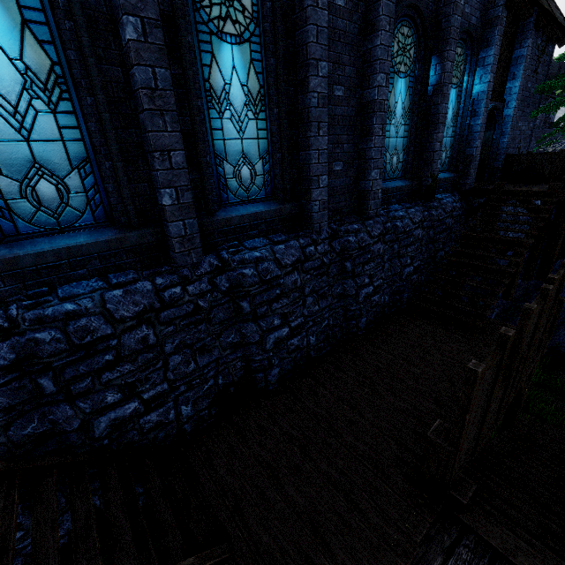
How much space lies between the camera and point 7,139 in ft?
10.9

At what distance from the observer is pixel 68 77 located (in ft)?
11.5

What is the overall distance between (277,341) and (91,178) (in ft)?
13.6

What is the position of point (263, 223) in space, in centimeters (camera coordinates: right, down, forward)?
(-39, -121, 581)

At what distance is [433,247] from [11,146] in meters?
10.3

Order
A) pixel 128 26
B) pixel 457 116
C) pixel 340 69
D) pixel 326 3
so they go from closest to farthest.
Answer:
pixel 128 26, pixel 326 3, pixel 340 69, pixel 457 116

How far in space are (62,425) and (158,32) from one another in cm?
531

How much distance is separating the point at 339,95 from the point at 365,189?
2160mm

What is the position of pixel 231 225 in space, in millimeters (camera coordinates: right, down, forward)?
(-934, -1047, 5195)

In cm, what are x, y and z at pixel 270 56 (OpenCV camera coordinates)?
(-21, -395, 494)

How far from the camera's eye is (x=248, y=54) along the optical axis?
4777mm

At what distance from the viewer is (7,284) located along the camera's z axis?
363 centimetres

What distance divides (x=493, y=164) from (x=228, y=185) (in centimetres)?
1245

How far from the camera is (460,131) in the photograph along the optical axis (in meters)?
9.84

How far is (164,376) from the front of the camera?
15.2ft

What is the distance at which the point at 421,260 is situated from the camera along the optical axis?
9148 mm

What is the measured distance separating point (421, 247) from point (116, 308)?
336 inches

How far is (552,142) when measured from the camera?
12.9 m

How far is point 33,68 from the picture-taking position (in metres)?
3.31

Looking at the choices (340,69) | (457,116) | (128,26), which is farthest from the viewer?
(457,116)

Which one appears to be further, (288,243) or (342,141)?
(342,141)

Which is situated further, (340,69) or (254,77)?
(340,69)

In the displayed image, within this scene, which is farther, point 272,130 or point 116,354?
point 272,130
